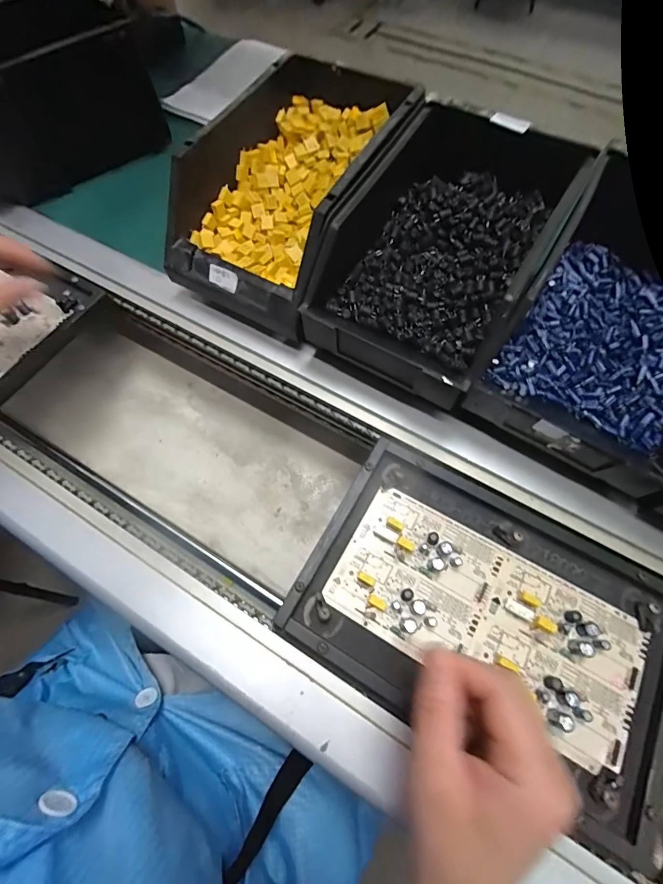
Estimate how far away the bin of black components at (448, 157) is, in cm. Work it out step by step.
Opposite edges: (530, 130), (388, 383)
True size ≈ 24.3 cm
Apparent size = √((530 − 388)² + (383 − 130)²) = 290 px
Focal length ≈ 380 px
Distance = focal length × true size / apparent size = 380 × 24.3 / 290 = 31.8 cm
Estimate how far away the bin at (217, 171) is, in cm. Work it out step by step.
Opposite edges: (333, 64), (211, 306)
True size ≈ 26.3 cm
Apparent size = √((333 − 211)² + (306 − 64)²) = 271 px
Distance = focal length × true size / apparent size = 380 × 26.3 / 271 = 36.9 cm
